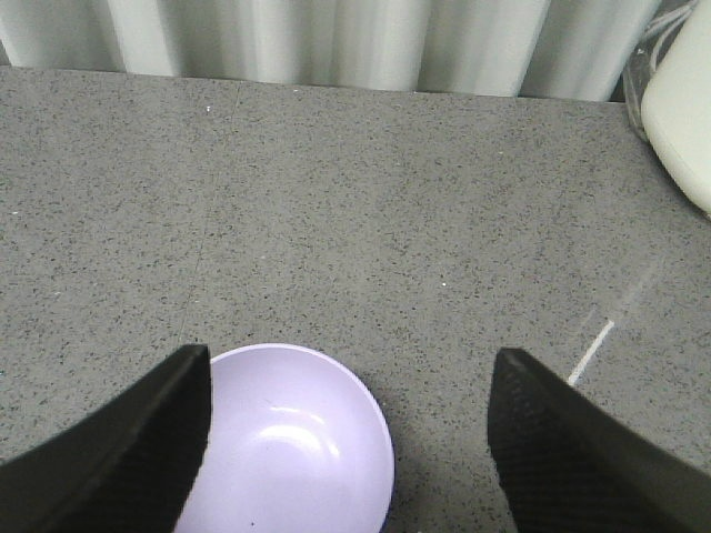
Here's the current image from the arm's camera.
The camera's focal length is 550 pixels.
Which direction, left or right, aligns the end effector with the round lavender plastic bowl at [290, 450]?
left
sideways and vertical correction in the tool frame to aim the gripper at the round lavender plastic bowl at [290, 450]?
3.8 centimeters left, 16.4 centimeters down
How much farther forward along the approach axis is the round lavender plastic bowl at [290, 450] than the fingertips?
17.0 centimeters
